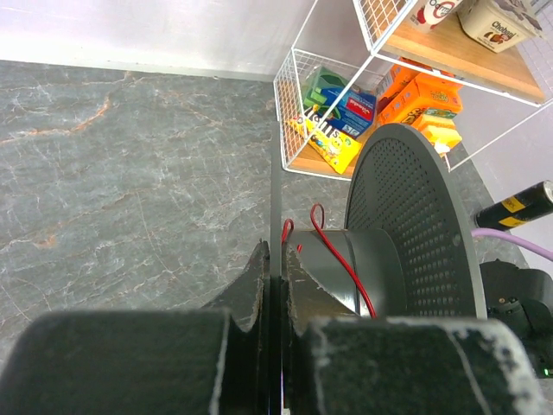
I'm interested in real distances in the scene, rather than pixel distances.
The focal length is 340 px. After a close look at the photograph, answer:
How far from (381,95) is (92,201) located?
1.671ft

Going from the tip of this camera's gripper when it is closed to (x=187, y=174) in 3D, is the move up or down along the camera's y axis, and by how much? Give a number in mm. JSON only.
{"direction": "up", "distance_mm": 68}

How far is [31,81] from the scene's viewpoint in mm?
449

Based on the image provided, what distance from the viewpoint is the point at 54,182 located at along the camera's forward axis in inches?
16.01

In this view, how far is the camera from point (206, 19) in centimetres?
51.9

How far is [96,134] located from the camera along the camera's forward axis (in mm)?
454

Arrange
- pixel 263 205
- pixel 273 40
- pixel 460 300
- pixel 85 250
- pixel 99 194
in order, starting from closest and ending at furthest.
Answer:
1. pixel 460 300
2. pixel 85 250
3. pixel 99 194
4. pixel 263 205
5. pixel 273 40

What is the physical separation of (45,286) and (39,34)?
0.35 m

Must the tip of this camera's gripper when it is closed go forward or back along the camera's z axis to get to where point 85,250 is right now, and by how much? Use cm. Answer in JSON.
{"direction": "forward", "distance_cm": 24.0}

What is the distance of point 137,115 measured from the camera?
49.2 centimetres

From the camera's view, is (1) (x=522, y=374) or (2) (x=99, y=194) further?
(2) (x=99, y=194)

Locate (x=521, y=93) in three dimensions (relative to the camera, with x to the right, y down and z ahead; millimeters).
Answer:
(328, -157, 459)

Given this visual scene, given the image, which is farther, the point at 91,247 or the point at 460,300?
the point at 91,247

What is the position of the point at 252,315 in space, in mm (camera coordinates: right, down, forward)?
(-6, 23, 74)

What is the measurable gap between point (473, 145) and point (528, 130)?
12.0cm

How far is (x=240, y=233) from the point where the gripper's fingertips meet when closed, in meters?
0.33

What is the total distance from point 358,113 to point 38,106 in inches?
18.58

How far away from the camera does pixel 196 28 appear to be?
1.731 ft

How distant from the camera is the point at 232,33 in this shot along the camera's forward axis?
55.5cm

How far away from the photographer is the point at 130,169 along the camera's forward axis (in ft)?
1.48

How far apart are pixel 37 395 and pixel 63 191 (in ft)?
1.48

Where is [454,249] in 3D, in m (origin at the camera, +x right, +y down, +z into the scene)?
(0.066, 0.016, 0.129)

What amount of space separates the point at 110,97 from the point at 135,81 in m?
0.05

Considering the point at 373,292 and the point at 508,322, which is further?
the point at 508,322

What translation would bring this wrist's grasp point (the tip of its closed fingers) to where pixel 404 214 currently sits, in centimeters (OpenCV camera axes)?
(6.2, -1.6, 1.4)

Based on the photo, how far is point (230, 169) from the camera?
517 millimetres

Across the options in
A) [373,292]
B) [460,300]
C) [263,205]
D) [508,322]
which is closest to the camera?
[460,300]
